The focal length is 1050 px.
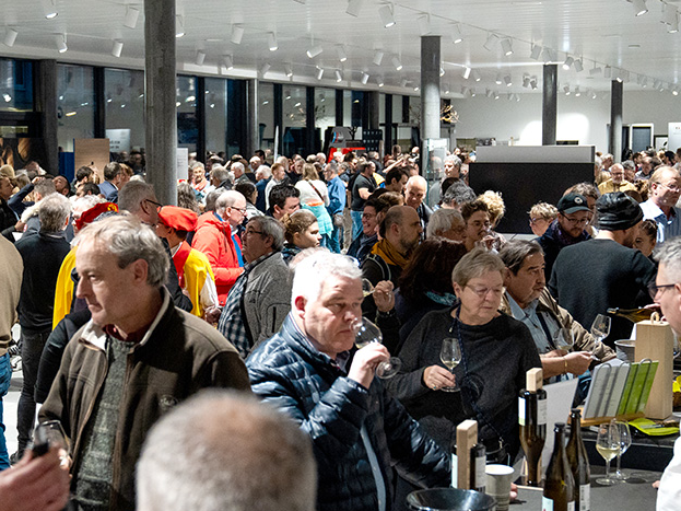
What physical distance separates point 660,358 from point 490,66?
806 inches

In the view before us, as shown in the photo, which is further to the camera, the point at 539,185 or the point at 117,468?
the point at 539,185

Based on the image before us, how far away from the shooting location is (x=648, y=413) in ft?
14.1

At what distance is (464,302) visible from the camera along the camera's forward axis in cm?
400

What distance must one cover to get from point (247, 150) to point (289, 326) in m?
22.9

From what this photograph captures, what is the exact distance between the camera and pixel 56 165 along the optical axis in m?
19.2

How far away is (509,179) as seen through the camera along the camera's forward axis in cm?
1136

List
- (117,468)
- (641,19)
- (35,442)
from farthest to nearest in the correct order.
(641,19) → (117,468) → (35,442)

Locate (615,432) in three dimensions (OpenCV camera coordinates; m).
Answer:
(0.88, 0.57, 3.49)

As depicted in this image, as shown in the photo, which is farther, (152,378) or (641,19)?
(641,19)

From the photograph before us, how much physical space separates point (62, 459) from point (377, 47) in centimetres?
1730

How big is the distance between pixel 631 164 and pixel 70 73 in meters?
10.7

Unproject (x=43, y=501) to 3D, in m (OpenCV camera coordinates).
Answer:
(-0.44, 0.37, 1.53)

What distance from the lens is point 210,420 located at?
1100 millimetres

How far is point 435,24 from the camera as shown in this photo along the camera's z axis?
50.9 feet

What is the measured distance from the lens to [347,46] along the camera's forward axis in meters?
18.8

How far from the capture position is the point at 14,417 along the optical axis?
7404mm

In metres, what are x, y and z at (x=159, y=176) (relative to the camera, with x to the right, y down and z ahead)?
(-1.70, -0.74, 9.70)

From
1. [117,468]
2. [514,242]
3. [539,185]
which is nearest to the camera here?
[117,468]

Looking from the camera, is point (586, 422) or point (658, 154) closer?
point (586, 422)

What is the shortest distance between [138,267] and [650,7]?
1228 cm

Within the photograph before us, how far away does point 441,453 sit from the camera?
3213 mm

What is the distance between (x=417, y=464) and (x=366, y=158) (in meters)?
16.3
